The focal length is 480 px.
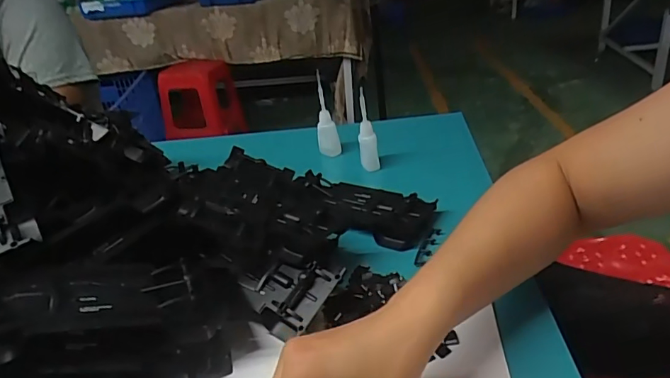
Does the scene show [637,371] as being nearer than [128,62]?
Yes

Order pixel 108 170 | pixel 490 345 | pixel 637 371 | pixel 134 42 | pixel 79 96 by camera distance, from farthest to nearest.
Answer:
1. pixel 134 42
2. pixel 79 96
3. pixel 637 371
4. pixel 108 170
5. pixel 490 345

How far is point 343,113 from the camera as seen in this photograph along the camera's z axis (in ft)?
9.432

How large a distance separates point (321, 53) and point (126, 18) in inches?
40.28

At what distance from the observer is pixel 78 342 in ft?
1.124

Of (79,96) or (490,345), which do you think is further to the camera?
(79,96)

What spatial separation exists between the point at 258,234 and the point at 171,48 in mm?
2465

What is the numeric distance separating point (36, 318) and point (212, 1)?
7.962ft

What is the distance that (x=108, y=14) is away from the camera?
2.362 m

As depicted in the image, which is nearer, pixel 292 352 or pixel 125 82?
pixel 292 352

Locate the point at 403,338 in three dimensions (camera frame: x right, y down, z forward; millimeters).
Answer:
(40, 86, 278)

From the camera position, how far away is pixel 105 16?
2.401m

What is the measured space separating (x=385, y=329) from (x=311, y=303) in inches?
4.74

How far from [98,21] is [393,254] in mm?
2438

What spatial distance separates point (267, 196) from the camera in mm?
485

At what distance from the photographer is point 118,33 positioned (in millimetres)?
2464

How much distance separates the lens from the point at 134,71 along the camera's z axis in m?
2.622

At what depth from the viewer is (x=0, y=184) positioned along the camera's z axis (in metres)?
0.374

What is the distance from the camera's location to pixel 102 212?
42.2cm

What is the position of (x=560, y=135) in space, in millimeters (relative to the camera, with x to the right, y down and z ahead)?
(1223, -291, 2627)

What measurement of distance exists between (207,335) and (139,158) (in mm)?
221

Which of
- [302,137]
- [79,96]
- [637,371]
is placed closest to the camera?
[637,371]

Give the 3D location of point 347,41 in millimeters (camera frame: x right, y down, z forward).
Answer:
(68, -797, 2635)
